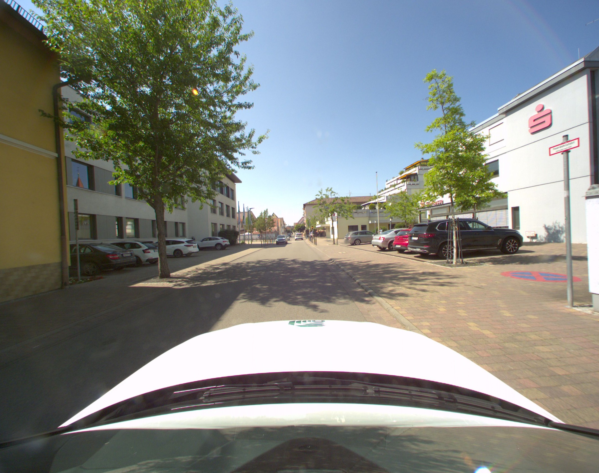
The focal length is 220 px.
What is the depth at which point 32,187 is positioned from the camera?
21.2ft

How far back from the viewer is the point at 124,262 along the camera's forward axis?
34.3 feet

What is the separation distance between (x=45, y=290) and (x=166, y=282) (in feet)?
10.3

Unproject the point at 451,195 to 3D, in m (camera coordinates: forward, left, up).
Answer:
(8.73, -5.77, 1.53)

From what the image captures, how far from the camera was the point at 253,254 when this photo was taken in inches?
697

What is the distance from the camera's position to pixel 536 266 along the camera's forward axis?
6986 millimetres

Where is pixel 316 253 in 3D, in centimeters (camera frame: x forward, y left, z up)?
(1596, -87, -128)

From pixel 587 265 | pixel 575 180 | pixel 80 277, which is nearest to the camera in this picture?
pixel 587 265

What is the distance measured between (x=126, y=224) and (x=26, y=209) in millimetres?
13833

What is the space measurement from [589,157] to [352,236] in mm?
15548

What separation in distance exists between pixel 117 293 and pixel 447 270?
984cm

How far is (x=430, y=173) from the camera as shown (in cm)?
847

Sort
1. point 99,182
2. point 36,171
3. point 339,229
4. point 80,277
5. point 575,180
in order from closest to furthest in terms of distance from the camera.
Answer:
1. point 36,171
2. point 80,277
3. point 575,180
4. point 99,182
5. point 339,229

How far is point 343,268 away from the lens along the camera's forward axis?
30.4 ft

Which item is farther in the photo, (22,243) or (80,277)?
(80,277)

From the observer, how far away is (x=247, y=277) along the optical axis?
798cm

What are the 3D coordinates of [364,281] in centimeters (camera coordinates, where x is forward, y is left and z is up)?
(650, -177, -133)

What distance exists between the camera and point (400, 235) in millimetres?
12778

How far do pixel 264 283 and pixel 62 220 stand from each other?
6916 mm

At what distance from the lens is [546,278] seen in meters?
5.49

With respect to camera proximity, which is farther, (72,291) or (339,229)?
(339,229)

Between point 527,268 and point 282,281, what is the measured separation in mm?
7420

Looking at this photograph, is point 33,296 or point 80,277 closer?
point 33,296
